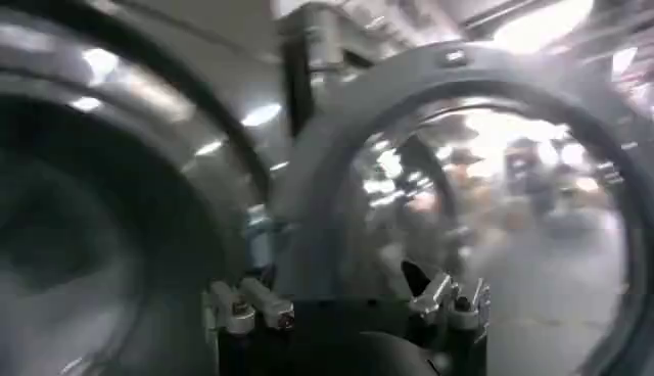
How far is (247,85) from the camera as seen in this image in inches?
19.62

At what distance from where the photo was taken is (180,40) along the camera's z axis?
0.415 metres

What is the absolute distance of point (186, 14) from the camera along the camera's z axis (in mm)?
430

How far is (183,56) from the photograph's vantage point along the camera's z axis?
1.356 feet

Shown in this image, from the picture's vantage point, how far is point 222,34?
474 millimetres
